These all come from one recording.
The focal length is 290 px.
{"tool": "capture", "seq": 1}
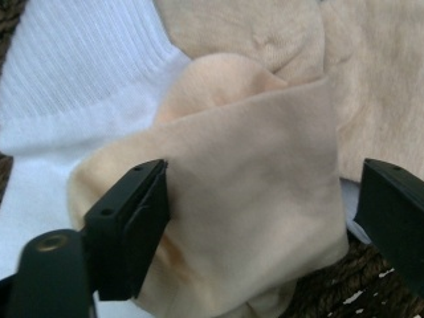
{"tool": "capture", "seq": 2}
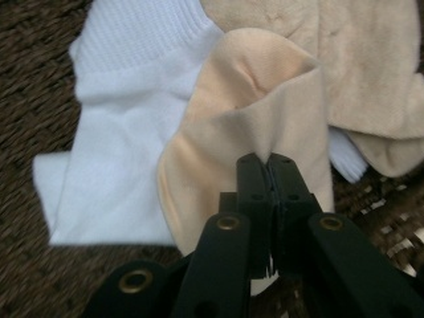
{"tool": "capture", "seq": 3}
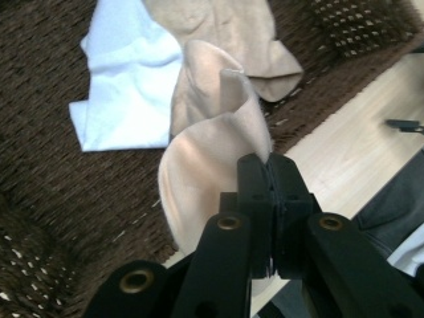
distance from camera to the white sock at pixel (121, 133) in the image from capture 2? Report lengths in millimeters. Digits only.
157
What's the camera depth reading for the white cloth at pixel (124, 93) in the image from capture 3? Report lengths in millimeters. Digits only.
289
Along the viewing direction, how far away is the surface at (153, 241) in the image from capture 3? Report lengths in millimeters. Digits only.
243
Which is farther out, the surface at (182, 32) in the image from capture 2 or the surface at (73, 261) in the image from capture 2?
surface at (73, 261) in the image from capture 2
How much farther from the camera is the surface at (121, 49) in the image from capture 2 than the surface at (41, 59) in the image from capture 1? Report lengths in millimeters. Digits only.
37
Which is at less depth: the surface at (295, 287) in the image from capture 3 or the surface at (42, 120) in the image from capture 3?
surface at (42, 120) in the image from capture 3
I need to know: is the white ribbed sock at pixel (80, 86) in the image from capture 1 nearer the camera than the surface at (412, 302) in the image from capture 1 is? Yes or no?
Yes.
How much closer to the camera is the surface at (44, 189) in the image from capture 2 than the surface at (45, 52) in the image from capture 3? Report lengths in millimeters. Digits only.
131
